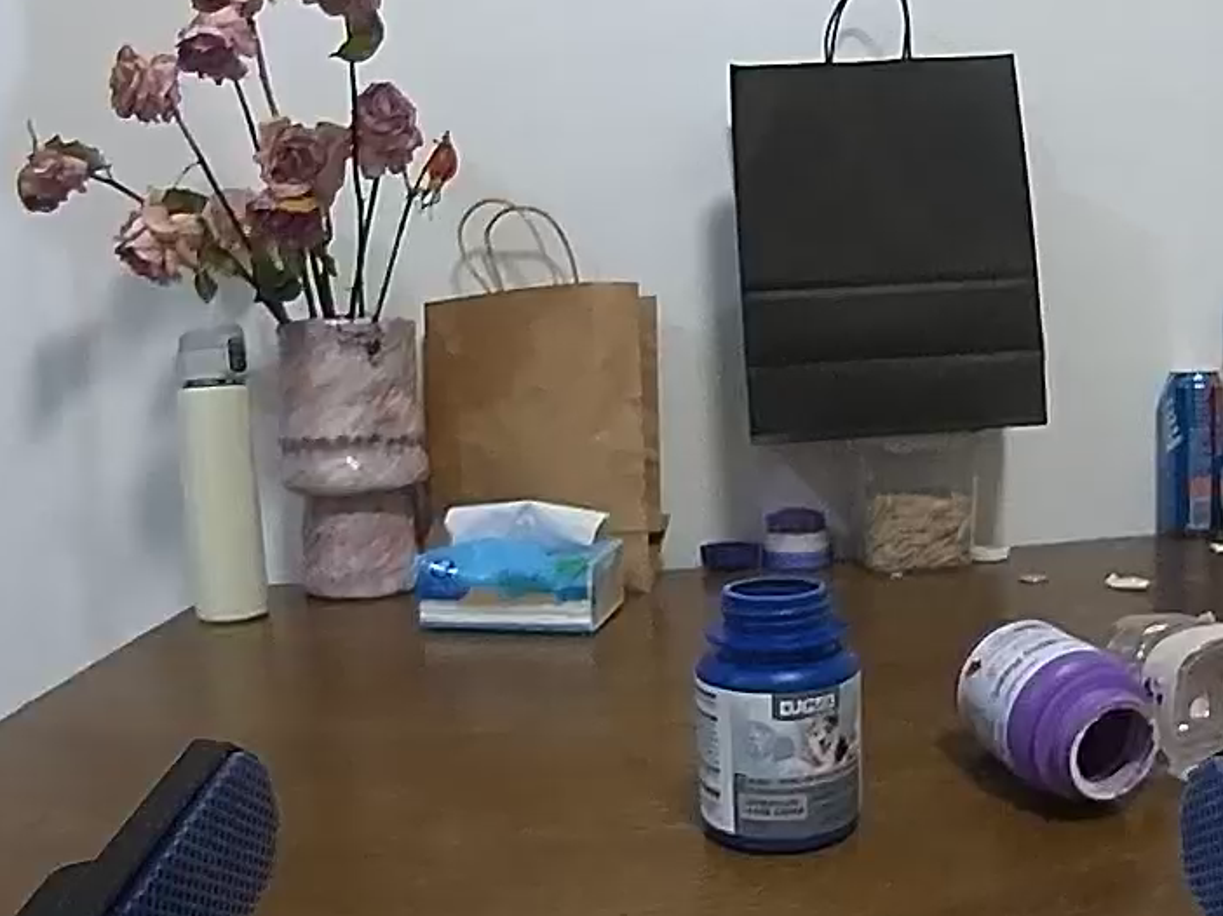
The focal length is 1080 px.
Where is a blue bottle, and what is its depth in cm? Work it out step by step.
Position in the image: (777, 720)
Endpoints: (778, 573), (778, 854)
Span in pixels = 854 − 573 = 281 px
Physical span ≈ 10.7 cm
Depth = focal length × physical span ÷ span in pixels = 1080 × 10.7 ÷ 281 = 41.1 cm
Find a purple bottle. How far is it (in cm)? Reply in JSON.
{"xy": [1051, 713], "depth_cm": 39.6}
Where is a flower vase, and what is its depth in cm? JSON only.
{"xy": [354, 462], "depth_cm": 85.0}
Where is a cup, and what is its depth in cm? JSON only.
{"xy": [1209, 699], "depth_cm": 40.9}
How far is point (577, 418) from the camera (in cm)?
90.0
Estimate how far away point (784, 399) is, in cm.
87.9
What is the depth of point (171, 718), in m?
0.54
